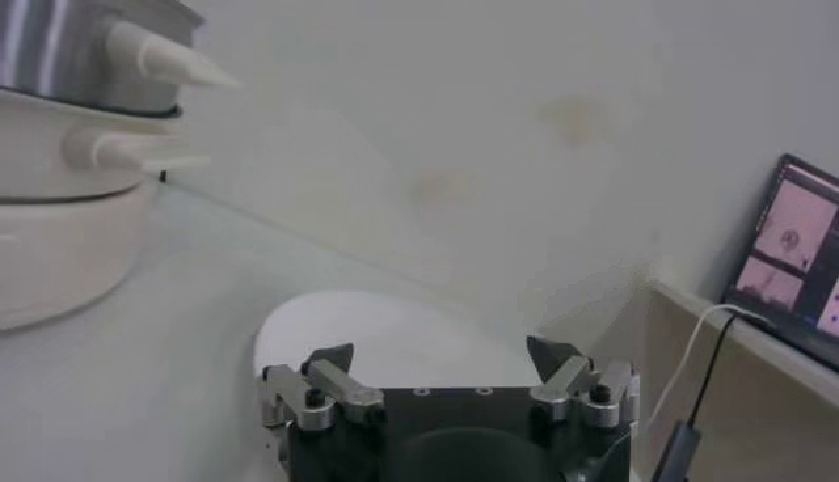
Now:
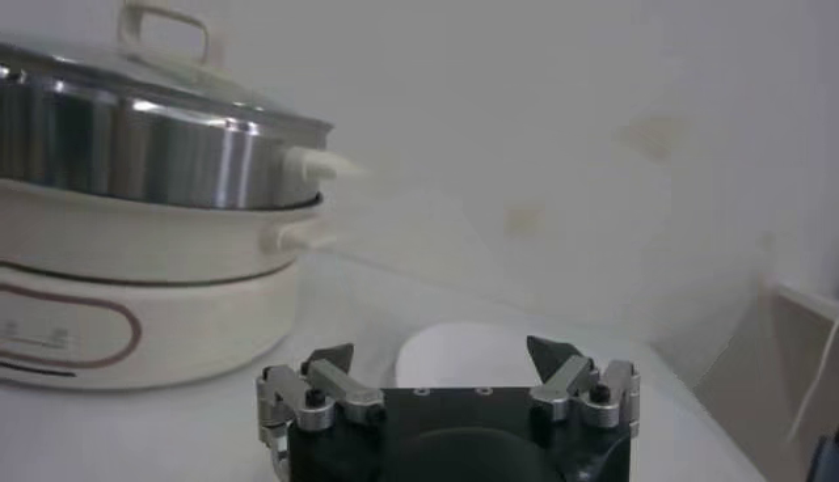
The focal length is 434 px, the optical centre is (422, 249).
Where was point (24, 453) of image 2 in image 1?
out of view
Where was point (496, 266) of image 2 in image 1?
[394, 236]
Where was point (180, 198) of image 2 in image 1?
out of view
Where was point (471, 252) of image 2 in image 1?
[369, 217]
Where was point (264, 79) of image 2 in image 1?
out of view
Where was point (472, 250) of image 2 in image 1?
[371, 216]
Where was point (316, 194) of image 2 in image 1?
[172, 107]
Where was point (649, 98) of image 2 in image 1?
[568, 80]
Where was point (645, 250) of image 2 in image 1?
[545, 235]
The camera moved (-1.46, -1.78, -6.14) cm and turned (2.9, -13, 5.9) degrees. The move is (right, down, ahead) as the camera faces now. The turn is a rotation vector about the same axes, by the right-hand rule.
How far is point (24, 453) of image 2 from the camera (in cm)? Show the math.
In image 1: out of view, so can't triangulate
Depth ≈ 25.7 cm
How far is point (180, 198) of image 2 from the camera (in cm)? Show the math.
In image 1: out of view, so can't triangulate
Depth ≈ 27.8 cm
